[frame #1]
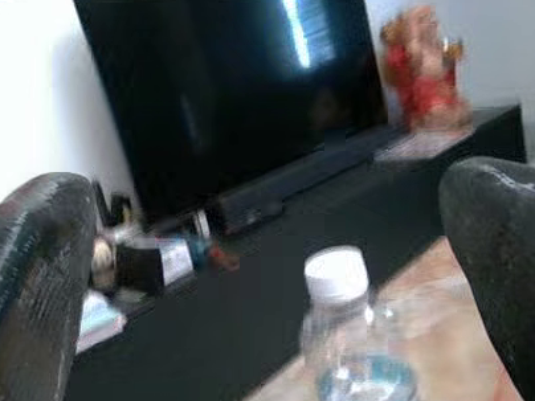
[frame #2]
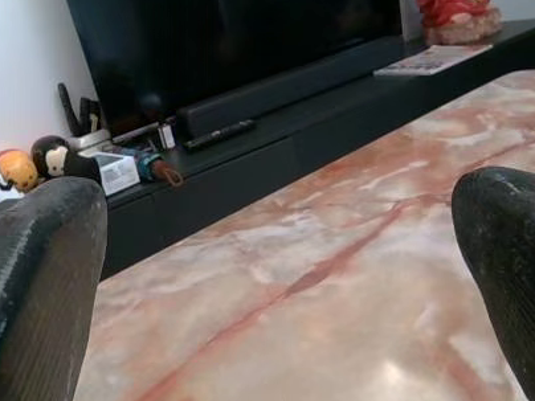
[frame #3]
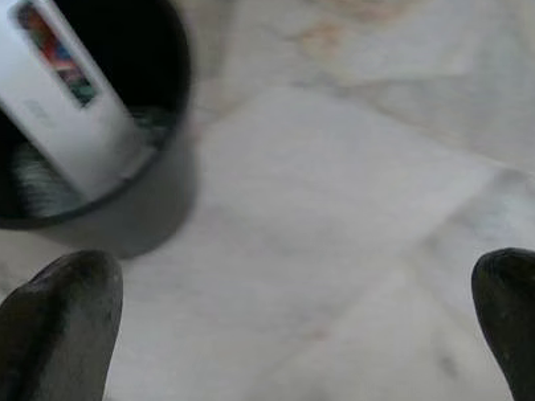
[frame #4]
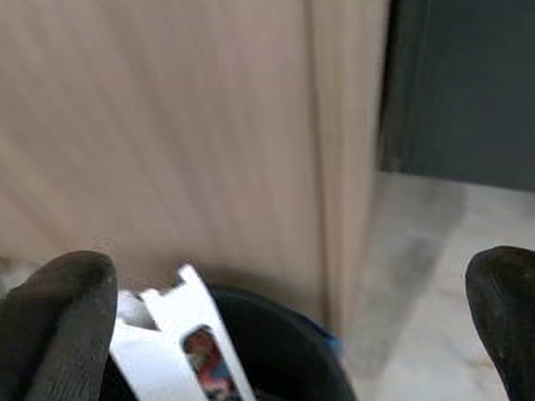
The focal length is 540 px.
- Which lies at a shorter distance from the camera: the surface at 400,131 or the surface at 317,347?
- Looks like the surface at 317,347.
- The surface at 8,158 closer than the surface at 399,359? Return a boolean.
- True
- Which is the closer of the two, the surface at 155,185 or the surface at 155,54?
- That would be the surface at 155,54.
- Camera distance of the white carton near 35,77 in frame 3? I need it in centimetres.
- The depth is 57.4 cm.
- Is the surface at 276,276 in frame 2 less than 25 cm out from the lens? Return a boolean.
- False
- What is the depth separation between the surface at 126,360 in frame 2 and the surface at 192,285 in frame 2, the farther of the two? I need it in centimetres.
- It's 7.0 cm farther away.
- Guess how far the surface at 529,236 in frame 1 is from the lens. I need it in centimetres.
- Approximately 7.7 cm.
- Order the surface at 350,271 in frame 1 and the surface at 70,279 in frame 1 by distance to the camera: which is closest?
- The surface at 70,279 in frame 1, I think.
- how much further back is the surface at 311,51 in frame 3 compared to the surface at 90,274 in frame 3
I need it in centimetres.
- The gap is 76.2 cm.
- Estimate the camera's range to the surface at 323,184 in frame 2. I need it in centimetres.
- That's 52.3 cm.
